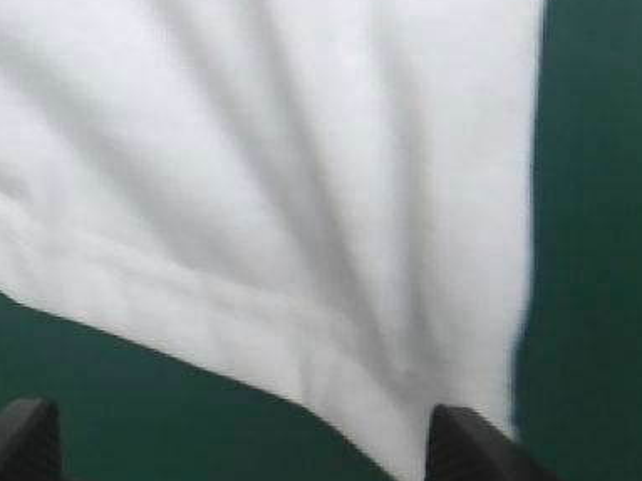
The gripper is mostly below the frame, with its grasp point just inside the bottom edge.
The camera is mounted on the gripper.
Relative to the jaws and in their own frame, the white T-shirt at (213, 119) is 0.005 m left, 0.038 m up and 0.060 m forward.
